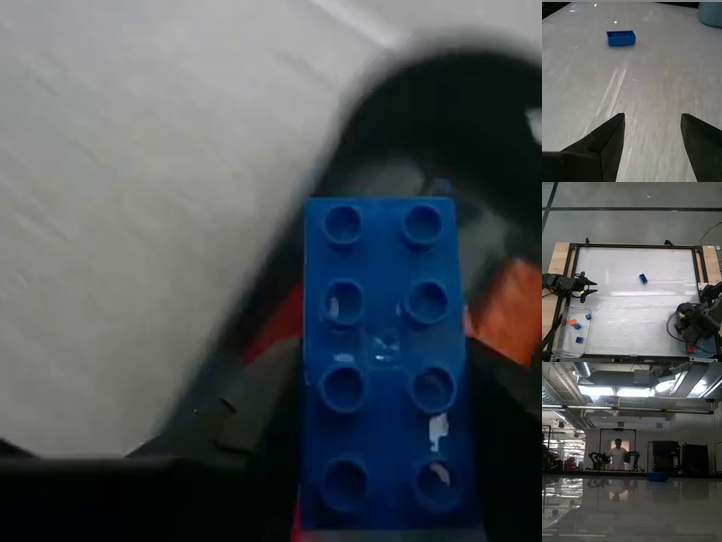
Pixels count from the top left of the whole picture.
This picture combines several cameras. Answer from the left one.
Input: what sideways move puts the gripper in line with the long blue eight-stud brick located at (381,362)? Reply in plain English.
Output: Roughly 2mm to the left for the long blue eight-stud brick located at (381,362).
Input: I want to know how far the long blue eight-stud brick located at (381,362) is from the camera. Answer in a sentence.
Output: The camera is 94mm from the long blue eight-stud brick located at (381,362).
